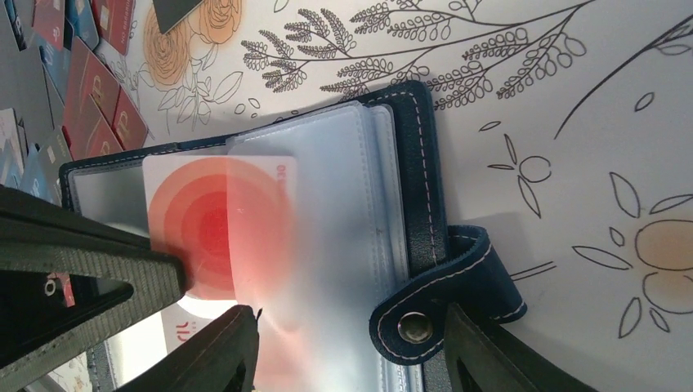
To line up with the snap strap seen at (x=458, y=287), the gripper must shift right.
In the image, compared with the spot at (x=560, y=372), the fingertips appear higher.
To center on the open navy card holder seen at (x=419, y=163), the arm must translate right.
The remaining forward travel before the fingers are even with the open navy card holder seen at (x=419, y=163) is 16 mm.
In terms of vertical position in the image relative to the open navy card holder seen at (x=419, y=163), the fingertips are further down.
